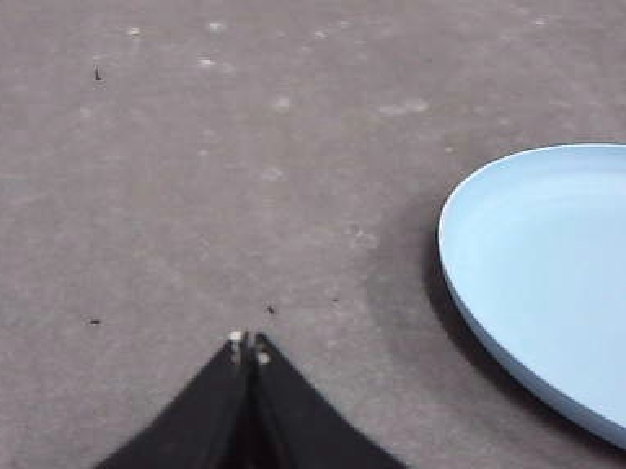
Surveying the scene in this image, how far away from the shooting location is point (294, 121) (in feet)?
1.50

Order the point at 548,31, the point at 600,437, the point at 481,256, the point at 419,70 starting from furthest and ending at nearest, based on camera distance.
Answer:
the point at 548,31 > the point at 419,70 > the point at 481,256 > the point at 600,437

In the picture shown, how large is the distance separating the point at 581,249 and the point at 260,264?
0.15 metres

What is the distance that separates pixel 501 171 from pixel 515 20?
29.4 centimetres

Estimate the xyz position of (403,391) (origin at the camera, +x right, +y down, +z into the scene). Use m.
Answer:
(0.034, 0.059, 0.285)

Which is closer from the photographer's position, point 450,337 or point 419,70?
point 450,337

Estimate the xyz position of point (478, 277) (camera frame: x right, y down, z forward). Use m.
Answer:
(0.072, 0.019, 0.334)

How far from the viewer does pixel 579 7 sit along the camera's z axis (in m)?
0.66

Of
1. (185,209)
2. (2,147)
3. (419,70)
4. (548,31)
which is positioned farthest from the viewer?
(548,31)

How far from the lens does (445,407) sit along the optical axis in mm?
280

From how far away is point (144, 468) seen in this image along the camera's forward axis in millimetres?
85

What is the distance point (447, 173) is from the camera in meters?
0.42

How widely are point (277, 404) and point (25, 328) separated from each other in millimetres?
223

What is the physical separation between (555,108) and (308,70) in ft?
0.54

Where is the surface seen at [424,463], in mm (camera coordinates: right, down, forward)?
(37, 78, 259)

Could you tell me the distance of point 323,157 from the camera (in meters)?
0.42

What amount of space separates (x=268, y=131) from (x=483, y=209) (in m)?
0.14

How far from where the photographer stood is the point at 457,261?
0.33 m

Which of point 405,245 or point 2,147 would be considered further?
point 2,147

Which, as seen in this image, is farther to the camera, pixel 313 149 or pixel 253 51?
pixel 253 51

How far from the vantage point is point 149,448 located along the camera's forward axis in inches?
3.53

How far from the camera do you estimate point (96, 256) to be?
33.6cm

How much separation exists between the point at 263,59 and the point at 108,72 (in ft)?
0.37
